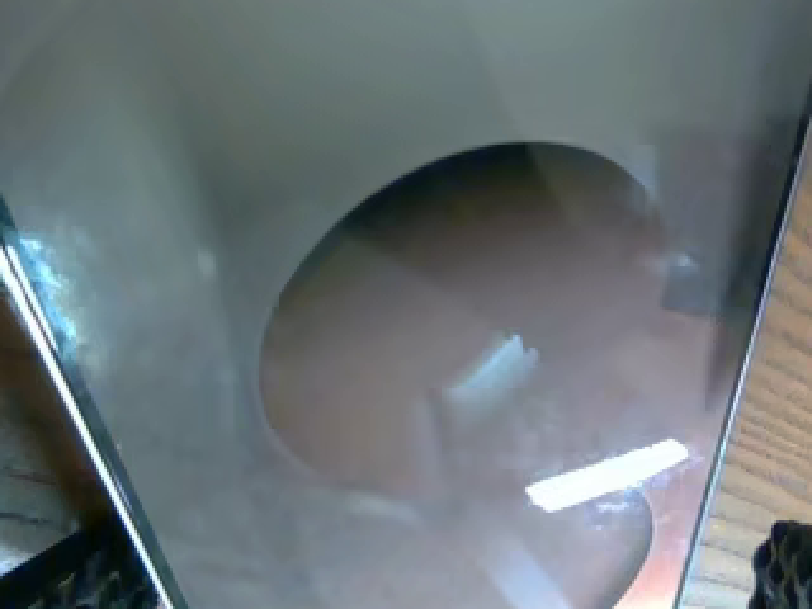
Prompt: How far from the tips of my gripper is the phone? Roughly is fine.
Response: around 59 millimeters

